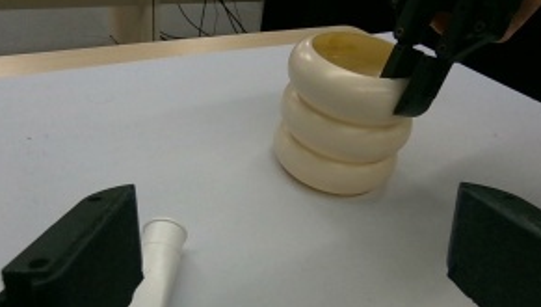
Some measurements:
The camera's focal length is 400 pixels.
Prompt: How far apart are the tube at (151,296) and the pot at (339,125) in real space, point to point, in millimetres? Just the number.
Response: 163

Prompt: Camera distance of the tube at (151,296), in millimetres? Just the number.
Response: 200

Prompt: Report the depth value at the pot at (339,125). Use millimetres. Just the number.
Response: 282

